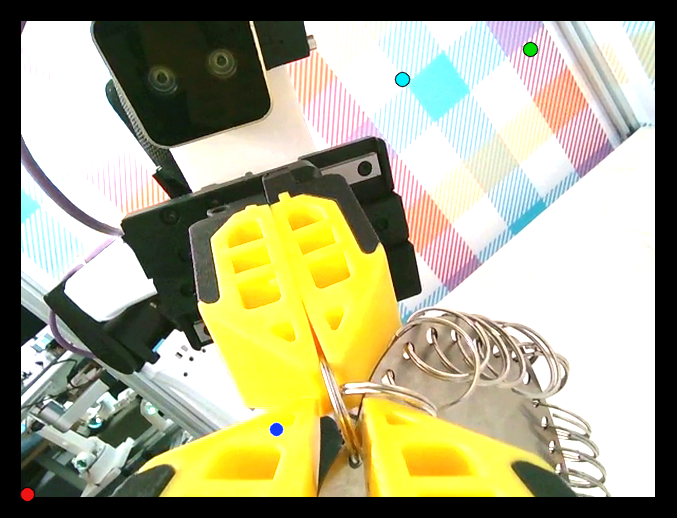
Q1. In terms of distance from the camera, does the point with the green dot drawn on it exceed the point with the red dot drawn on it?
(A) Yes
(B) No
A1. (B)

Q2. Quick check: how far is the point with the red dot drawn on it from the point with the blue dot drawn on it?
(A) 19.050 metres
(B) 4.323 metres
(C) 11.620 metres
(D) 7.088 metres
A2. (B)

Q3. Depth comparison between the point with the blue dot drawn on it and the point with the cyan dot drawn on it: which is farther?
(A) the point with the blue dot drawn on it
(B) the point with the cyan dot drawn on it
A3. (B)

